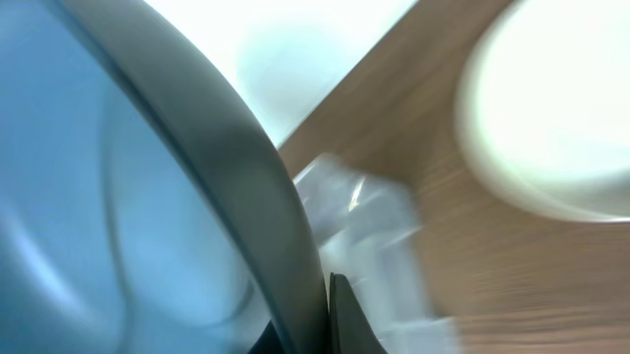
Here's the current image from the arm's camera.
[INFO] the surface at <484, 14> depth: 350mm
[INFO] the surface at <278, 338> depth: 62mm
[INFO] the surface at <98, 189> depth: 134mm
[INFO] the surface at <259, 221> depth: 65mm
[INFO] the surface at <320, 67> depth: 514mm
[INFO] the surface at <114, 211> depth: 136mm
